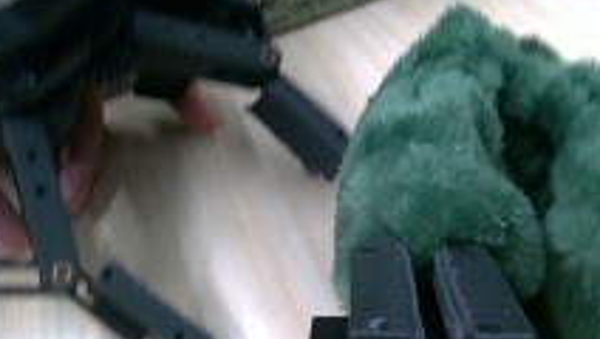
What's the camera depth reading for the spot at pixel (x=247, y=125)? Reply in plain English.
The distance between the lens and the spot at pixel (x=247, y=125) is 10.5in.
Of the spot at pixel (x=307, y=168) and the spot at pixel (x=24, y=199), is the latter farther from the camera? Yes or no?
no
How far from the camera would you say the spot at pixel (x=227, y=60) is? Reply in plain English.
The spot at pixel (x=227, y=60) lies at roughly 8.4in from the camera.
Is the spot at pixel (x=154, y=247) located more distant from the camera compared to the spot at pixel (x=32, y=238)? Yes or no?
yes
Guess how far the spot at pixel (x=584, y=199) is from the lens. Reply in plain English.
The spot at pixel (x=584, y=199) appears at a camera distance of 4.4in.
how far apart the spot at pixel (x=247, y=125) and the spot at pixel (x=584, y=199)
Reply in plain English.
The 3D distance between the spot at pixel (x=247, y=125) and the spot at pixel (x=584, y=199) comes to 6.8in.
